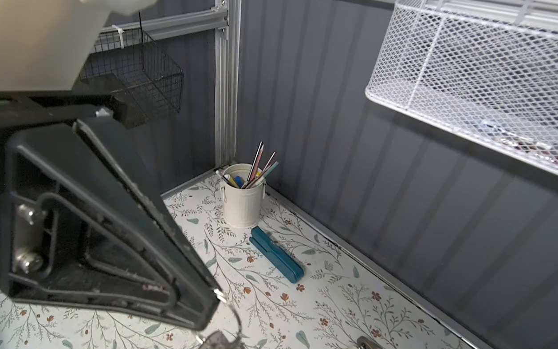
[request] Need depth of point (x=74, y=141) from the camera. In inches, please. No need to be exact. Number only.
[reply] 4
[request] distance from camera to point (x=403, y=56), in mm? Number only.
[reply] 416
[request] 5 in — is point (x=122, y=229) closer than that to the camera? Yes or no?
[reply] Yes.
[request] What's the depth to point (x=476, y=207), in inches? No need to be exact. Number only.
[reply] 22
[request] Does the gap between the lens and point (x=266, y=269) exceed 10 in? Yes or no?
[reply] Yes.
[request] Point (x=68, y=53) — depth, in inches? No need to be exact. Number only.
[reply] 4
